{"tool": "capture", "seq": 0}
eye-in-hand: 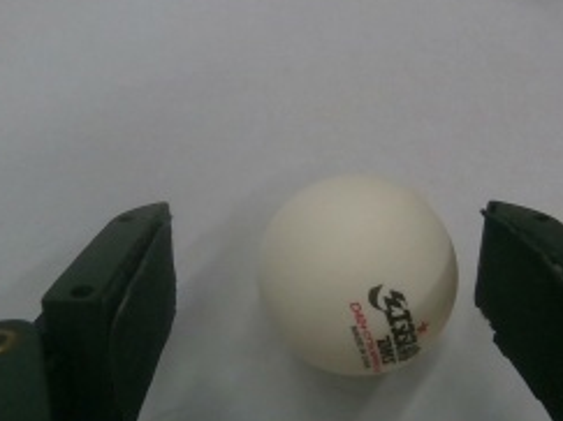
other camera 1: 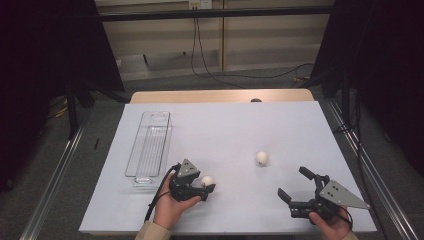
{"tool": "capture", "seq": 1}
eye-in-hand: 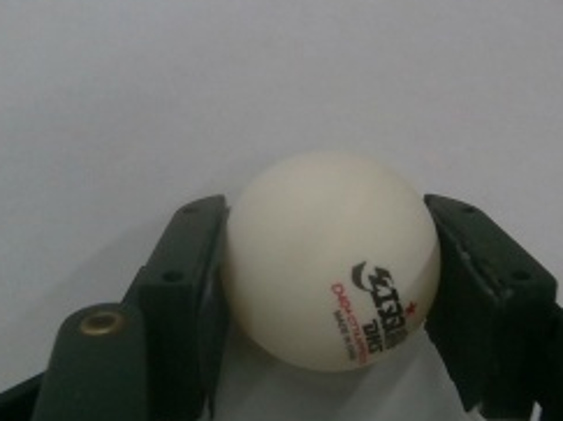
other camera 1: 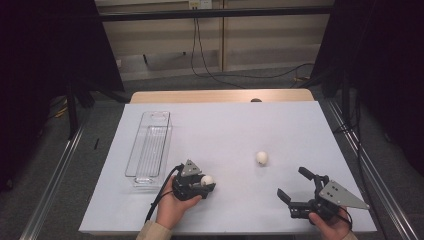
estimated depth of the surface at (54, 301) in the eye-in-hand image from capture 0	6 centimeters
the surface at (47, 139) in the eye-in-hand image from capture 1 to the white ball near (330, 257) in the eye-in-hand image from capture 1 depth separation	5 centimeters
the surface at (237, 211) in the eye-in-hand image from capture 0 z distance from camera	13 centimeters
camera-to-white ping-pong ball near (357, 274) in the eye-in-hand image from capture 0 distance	7 centimeters
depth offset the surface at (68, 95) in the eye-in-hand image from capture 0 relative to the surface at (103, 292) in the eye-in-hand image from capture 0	8 centimeters
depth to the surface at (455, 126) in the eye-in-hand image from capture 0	16 centimeters
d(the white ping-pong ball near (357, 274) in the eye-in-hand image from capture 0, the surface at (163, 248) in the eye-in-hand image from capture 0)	3 centimeters
